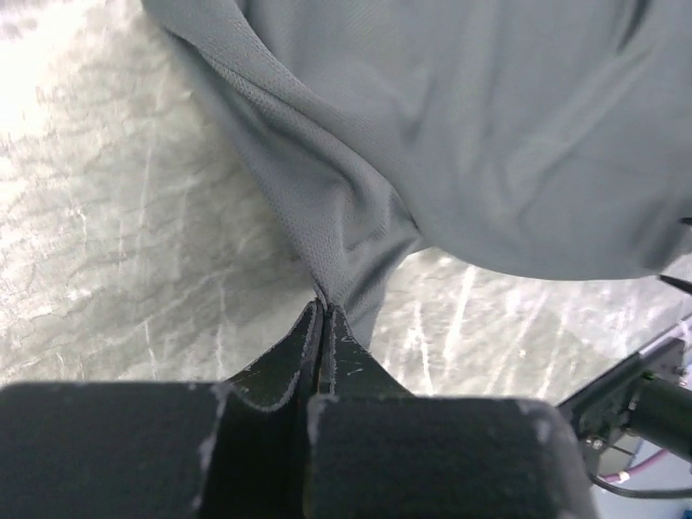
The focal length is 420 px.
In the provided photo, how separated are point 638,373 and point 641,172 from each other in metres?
0.21

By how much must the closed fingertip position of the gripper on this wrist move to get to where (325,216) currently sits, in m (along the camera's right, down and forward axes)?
(-0.003, -0.039, 0.046)

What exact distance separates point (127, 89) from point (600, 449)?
0.49 meters

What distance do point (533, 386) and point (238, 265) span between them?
0.27 meters

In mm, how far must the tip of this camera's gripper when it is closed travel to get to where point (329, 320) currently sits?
24

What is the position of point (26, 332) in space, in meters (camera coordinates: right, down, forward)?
(-0.117, 0.026, 0.153)

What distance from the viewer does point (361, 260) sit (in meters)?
0.21

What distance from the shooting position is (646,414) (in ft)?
1.32

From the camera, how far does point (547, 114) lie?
270 mm

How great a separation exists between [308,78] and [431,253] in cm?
12.0

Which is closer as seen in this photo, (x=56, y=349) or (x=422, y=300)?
(x=56, y=349)

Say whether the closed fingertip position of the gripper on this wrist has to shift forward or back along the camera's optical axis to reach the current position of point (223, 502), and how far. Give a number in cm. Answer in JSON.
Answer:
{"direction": "back", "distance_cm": 11.0}

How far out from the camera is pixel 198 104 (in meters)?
0.17

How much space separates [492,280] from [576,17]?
174 millimetres

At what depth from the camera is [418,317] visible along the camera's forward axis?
0.26 meters

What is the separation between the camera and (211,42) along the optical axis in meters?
0.16

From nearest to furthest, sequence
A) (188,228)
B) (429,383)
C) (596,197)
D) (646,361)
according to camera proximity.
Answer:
1. (188,228)
2. (429,383)
3. (596,197)
4. (646,361)

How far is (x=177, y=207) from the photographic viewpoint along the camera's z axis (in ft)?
0.56

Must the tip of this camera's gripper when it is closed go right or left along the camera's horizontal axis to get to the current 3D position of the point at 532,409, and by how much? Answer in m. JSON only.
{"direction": "right", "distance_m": 0.021}

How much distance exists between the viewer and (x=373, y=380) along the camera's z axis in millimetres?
83

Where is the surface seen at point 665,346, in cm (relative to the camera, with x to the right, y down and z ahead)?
(34.6, 9.1, 45.1)

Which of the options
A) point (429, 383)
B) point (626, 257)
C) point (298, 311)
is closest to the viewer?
point (298, 311)

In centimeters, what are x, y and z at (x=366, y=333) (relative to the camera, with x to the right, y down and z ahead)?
(1.2, 3.9, 23.0)

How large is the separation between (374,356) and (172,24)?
0.19 meters

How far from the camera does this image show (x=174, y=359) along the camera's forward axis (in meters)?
0.18

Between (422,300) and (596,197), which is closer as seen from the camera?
(422,300)

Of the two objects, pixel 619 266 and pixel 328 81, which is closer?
pixel 328 81
